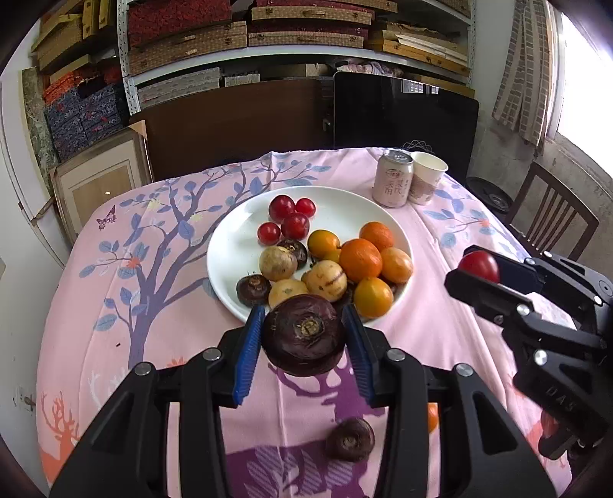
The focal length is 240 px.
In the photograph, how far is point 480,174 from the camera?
3.943ft

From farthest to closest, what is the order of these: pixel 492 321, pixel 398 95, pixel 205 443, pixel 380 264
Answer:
pixel 398 95, pixel 380 264, pixel 492 321, pixel 205 443

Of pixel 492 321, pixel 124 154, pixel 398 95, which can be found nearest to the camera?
pixel 492 321

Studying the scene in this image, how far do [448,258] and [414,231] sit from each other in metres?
0.07

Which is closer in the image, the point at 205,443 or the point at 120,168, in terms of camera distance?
the point at 205,443

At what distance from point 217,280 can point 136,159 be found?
0.96m

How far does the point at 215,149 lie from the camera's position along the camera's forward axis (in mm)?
947

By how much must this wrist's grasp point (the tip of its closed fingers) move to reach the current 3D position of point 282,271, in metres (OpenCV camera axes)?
(-0.021, -0.015, 0.111)

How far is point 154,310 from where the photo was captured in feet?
0.82

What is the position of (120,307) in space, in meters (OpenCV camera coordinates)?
(-0.252, 0.075, 0.247)

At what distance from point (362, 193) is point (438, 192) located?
6.68 inches

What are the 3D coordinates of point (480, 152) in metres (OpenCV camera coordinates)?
(1.191, -0.671, 1.142)

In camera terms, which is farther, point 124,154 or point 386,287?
point 124,154

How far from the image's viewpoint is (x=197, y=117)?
2.734ft

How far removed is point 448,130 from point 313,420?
145.9cm

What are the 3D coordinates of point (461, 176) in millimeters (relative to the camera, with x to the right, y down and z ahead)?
(1033, -498, 1223)

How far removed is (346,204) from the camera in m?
0.36

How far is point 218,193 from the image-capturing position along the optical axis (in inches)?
16.49

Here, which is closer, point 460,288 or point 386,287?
point 460,288

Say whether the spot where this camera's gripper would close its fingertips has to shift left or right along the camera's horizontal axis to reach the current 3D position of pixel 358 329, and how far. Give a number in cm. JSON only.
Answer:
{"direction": "right", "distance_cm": 2.4}

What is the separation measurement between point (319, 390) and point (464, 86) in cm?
163.7

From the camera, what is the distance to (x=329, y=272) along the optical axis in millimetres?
212

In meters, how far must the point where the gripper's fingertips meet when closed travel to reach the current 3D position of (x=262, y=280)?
0.13

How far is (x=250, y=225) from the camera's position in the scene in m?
0.34

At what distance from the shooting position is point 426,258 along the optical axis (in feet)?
1.02

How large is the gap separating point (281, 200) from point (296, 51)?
91.4cm

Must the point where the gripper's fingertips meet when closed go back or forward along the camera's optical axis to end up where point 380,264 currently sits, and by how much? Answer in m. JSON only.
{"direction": "forward", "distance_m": 0.096}
